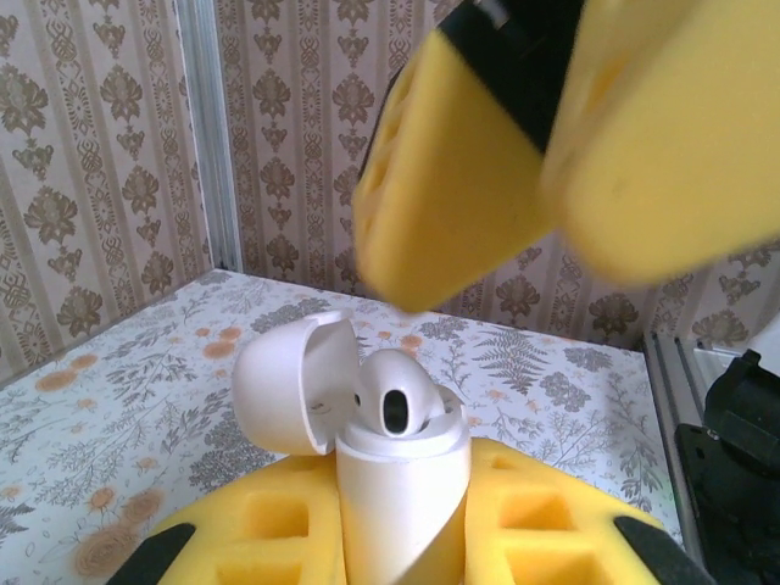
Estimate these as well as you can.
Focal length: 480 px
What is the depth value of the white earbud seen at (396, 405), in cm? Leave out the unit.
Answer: 6.8
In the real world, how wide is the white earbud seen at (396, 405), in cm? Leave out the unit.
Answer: 1.2
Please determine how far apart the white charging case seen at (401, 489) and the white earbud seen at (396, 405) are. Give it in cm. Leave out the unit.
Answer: 1.1
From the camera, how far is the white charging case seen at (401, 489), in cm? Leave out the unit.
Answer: 6.4
